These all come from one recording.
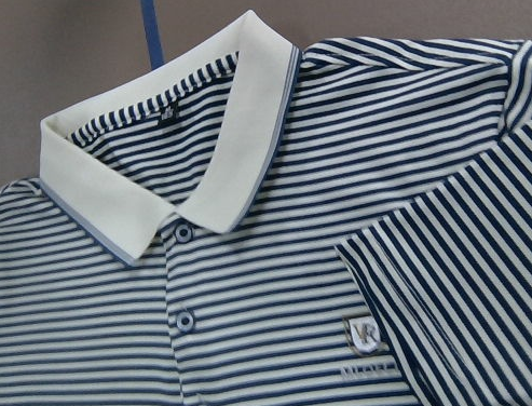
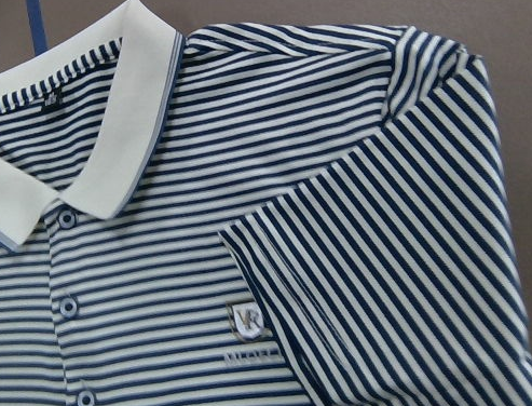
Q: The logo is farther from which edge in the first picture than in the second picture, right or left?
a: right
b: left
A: b
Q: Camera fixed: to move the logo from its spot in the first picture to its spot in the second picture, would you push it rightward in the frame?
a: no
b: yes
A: a
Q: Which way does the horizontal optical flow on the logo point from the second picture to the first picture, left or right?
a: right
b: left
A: a
